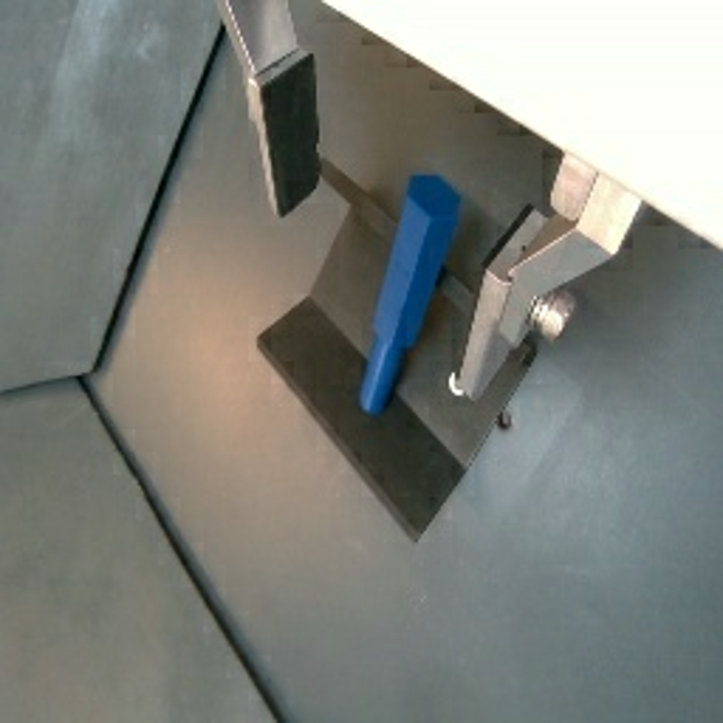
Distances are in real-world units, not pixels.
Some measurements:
Q1. If I drew a straight line from the spot at (478, 617) to the spot at (295, 653), how long would it be?
A1. 12.2 cm

Q2. Estimate the true distance between the spot at (210, 317) and the spot at (461, 625).
A2. 22.0 cm

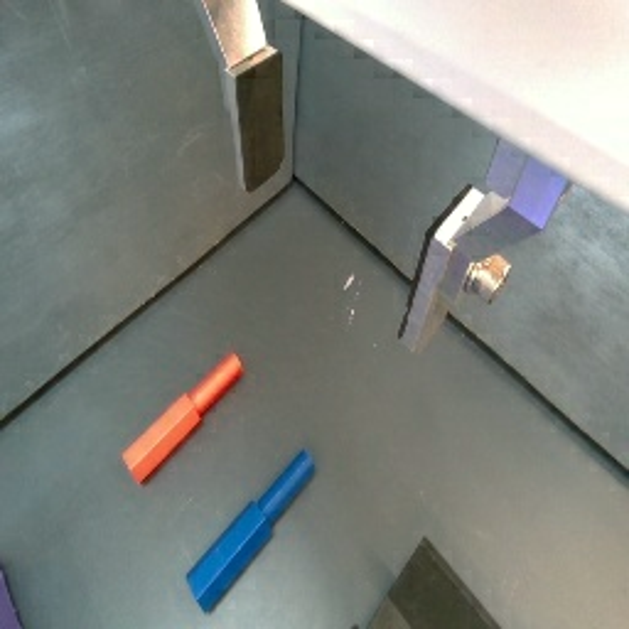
Q3. If I drew a straight line from the spot at (33, 465) to the spot at (23, 214), how long would it be?
A3. 14.8 cm

Q4. Estimate the true distance between the spot at (217, 323) and the spot at (436, 251).
A4. 26.9 cm

